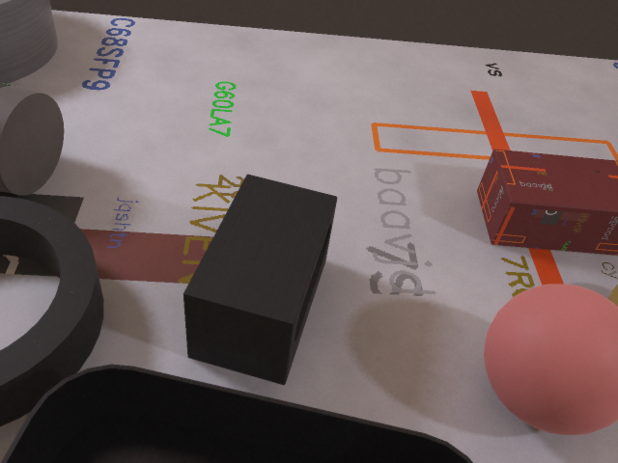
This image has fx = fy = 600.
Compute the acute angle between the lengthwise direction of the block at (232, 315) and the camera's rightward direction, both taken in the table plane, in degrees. around 75°
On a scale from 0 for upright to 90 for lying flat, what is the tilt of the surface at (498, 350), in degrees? around 13°
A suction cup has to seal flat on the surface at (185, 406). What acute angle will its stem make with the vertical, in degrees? around 90°
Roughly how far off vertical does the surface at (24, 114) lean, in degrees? around 0°
